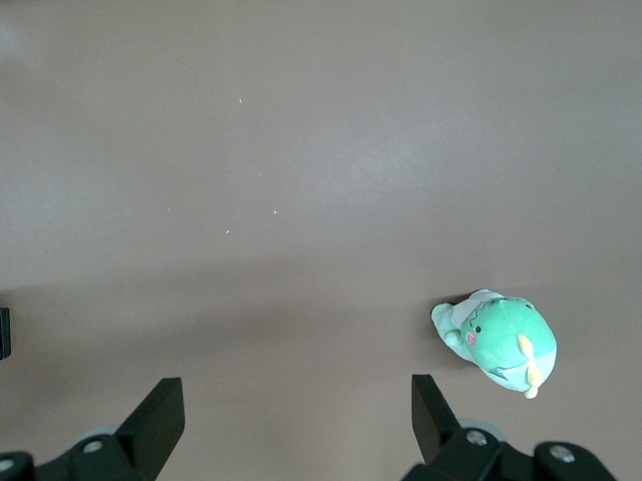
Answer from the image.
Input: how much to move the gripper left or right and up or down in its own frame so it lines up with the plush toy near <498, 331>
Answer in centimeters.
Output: To center the plush toy near <498, 331> on the tool axis, the gripper moves 21.7 centimeters to the right and 7.7 centimeters down.
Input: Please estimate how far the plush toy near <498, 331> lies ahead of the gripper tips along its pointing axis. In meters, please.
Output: 0.278 meters ahead.
